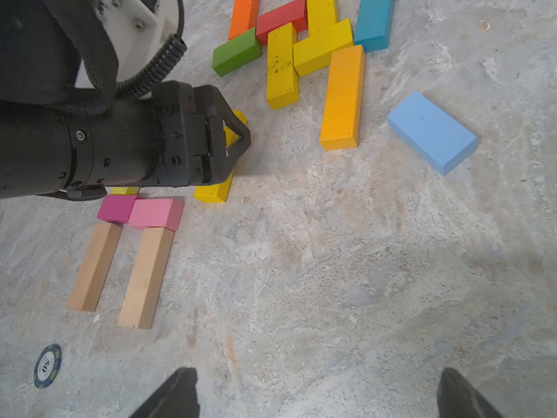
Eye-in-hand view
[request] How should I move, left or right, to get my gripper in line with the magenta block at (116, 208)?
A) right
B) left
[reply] B
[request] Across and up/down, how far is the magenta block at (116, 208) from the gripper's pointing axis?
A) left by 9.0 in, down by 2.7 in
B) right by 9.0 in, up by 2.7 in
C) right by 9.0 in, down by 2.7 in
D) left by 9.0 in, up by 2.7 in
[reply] A
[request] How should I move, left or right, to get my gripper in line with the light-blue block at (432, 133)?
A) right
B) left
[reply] A
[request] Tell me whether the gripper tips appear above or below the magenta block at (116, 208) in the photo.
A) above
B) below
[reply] B
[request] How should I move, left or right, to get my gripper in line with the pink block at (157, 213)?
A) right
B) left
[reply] B
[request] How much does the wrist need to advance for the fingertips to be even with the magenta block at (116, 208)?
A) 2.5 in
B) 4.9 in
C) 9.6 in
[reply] C
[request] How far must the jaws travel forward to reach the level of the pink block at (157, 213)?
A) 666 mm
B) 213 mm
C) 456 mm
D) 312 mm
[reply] B
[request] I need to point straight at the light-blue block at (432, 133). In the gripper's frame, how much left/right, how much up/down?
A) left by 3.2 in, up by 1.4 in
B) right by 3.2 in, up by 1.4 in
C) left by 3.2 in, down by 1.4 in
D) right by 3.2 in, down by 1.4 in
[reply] B
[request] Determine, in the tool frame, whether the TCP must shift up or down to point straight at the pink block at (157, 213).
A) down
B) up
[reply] A
